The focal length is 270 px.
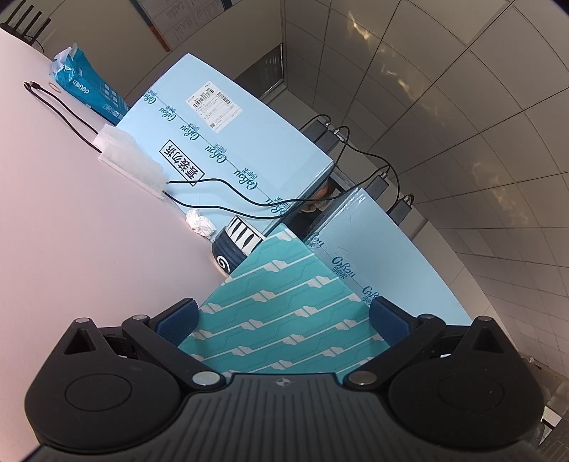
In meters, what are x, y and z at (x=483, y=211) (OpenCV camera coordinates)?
(2.389, -0.326, 2.539)

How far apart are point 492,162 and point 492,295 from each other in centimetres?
323.2

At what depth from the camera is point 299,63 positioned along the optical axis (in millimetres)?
3125

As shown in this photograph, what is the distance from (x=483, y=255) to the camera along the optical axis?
3204 millimetres

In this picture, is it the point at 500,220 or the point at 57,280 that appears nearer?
the point at 57,280

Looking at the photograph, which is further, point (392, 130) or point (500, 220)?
point (392, 130)

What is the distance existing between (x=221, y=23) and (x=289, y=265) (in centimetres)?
280.1

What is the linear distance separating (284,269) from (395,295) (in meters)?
0.431

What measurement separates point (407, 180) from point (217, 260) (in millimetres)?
3924

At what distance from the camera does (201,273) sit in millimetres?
338

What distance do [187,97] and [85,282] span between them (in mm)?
524

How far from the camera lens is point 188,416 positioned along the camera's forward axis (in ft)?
0.152

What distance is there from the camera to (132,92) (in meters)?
1.836

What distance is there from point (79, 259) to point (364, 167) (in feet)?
14.549

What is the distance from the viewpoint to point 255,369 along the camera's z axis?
152mm

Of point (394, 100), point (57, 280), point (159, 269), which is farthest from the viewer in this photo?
point (394, 100)

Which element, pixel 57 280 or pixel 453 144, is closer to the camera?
pixel 57 280

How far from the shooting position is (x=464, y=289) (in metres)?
4.033

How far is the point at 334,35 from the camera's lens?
2156 mm

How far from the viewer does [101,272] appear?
0.169 m

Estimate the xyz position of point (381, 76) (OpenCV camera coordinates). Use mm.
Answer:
(998, -1664, 2252)

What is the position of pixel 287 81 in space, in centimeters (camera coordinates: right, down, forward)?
(6.2, -260.9, 389.5)

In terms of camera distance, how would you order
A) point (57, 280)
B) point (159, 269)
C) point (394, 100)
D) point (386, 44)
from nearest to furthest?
point (57, 280) → point (159, 269) → point (386, 44) → point (394, 100)
